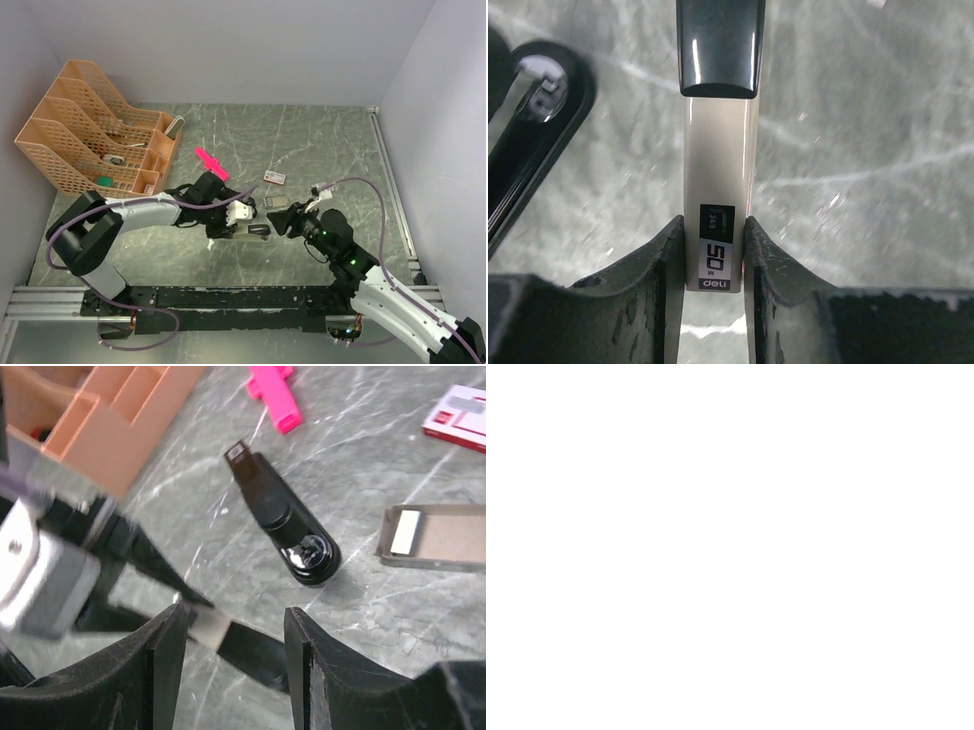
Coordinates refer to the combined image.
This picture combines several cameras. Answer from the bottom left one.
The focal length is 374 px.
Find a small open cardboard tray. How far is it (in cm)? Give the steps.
Location: (463, 537)
Endpoints: (446, 504), (447, 569)
Size in pixels = √((447 − 446)² + (569 − 504)²) = 65 px
Real size ≈ 4.5 cm
Distance = focal length × real size / size in pixels = 374 × 4.5 / 65 = 25.9 cm
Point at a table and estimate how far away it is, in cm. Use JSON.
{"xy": [394, 648], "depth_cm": 24.1}
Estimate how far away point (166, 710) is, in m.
0.119
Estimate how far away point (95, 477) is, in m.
0.447
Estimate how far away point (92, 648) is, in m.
0.404
